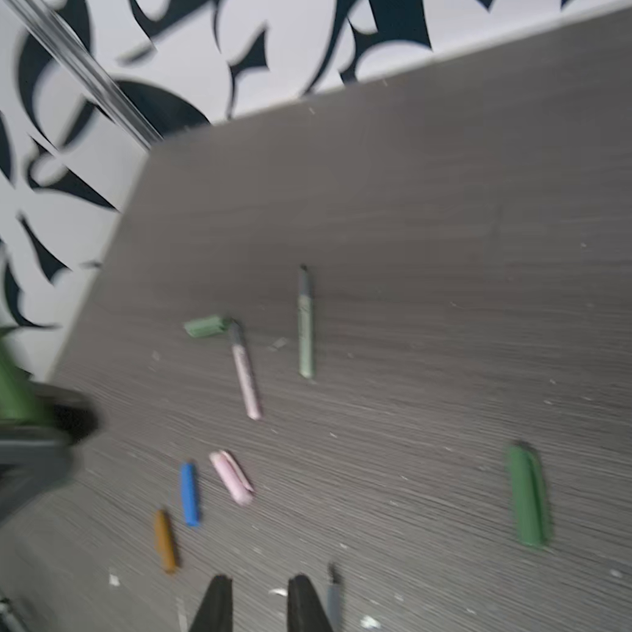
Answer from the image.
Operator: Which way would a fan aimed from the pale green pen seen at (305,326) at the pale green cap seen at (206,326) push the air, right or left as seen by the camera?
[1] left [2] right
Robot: [1] left
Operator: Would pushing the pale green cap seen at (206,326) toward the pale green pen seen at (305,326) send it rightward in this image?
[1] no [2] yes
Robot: [2] yes
